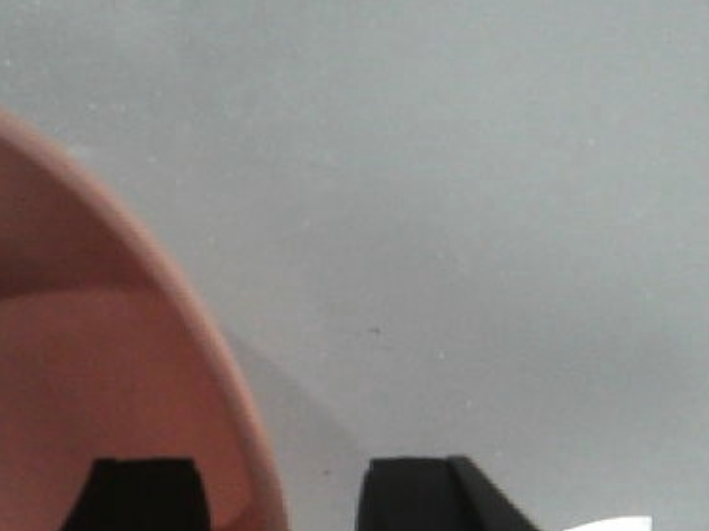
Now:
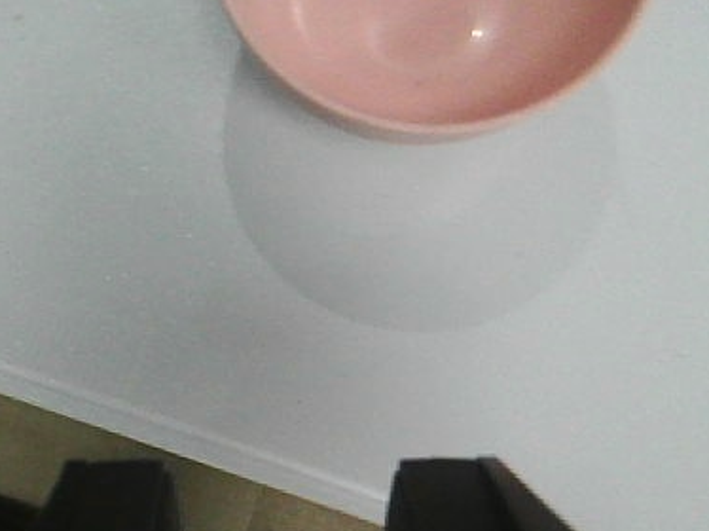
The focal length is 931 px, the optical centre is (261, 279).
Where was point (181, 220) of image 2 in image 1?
out of view
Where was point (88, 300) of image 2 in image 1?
out of view
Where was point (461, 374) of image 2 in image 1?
out of view
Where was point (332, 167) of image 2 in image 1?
out of view
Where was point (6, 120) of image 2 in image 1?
out of view
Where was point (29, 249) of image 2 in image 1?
out of view
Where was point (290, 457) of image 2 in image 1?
out of view
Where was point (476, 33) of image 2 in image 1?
out of view
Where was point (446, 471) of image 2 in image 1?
on the gripper
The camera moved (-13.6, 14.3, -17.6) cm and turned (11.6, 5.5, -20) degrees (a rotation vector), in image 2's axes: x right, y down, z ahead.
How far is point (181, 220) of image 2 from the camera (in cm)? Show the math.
Same point in image 1: out of view, so can't triangulate
Estimated depth ≈ 32.0 cm
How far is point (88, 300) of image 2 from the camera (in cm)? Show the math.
Same point in image 1: out of view, so can't triangulate
Estimated depth ≈ 31.4 cm
